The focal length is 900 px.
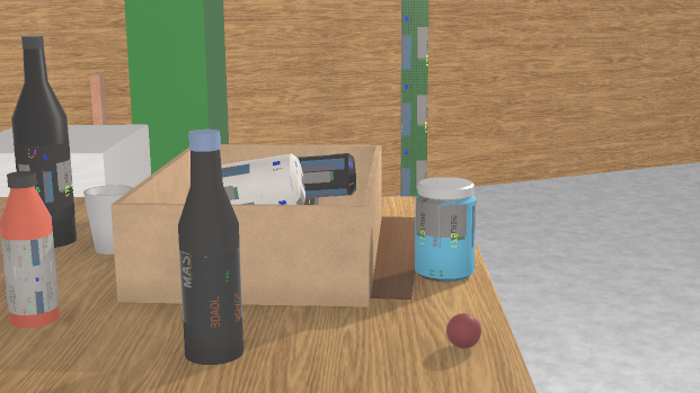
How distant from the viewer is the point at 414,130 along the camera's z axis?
296.8 cm

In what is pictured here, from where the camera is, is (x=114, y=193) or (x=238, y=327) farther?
(x=114, y=193)

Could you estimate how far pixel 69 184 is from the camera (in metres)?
1.302

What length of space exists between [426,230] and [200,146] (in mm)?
365

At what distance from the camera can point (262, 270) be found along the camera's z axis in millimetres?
1045

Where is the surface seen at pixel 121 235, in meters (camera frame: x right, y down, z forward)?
(-0.268, 0.046, 1.047)

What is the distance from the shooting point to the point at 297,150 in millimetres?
1409

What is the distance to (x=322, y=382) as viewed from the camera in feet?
2.803

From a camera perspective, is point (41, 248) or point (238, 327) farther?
point (41, 248)

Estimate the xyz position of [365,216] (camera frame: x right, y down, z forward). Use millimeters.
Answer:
(18, 23, 1021)

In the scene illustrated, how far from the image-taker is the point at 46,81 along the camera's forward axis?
127.2 cm

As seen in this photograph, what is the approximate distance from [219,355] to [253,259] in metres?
0.172

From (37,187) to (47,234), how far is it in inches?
12.11

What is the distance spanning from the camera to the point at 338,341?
3.118 feet

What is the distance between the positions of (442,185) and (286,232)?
0.215 m

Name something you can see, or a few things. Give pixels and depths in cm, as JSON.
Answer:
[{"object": "jar", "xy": [444, 229], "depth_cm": 110.8}, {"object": "ball", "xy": [463, 330], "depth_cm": 91.2}, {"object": "bottle", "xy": [44, 141], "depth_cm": 126.0}]

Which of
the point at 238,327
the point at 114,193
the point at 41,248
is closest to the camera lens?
the point at 238,327

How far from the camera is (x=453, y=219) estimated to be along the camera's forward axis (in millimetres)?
1105
